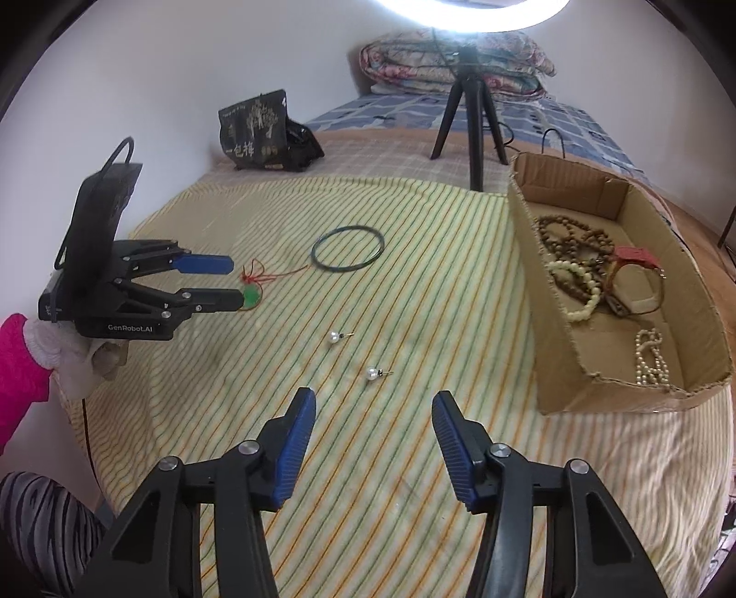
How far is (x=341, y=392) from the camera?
183 millimetres

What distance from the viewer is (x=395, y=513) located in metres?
0.132

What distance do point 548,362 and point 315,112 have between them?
1024mm

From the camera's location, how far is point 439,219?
0.272 m

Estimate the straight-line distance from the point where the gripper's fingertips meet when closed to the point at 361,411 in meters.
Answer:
0.048

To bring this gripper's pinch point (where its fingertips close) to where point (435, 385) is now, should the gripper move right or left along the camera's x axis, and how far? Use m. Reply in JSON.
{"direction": "right", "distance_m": 0.040}

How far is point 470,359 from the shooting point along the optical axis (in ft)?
0.590

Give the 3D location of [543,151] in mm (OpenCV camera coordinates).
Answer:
(314, -307, 375)

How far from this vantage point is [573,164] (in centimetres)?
21.8

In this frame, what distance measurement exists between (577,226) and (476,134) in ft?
0.521

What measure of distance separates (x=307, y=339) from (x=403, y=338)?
0.071 meters

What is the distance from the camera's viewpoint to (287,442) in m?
0.080

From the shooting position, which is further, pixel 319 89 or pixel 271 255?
pixel 319 89

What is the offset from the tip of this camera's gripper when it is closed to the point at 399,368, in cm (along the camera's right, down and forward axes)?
(1.8, -0.4, 5.7)

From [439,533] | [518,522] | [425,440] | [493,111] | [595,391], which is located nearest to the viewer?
[518,522]

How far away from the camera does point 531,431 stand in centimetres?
14.3

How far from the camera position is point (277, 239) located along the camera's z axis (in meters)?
0.296

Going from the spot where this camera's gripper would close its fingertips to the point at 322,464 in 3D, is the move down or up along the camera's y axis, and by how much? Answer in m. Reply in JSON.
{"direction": "down", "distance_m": 0.051}

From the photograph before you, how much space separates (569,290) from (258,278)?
28.2cm

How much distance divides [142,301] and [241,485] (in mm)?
163

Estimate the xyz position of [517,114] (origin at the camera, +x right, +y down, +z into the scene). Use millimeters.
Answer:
(450, -630, 609)

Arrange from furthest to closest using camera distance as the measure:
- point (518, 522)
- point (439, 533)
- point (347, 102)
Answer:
1. point (347, 102)
2. point (439, 533)
3. point (518, 522)

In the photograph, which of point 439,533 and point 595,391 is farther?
point 439,533

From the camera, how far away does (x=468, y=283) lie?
8.54 inches

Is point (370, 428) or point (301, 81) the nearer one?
point (370, 428)

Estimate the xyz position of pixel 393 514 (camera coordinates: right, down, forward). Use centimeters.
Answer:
(1.3, 10.9, 13.1)

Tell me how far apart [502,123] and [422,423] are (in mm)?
761
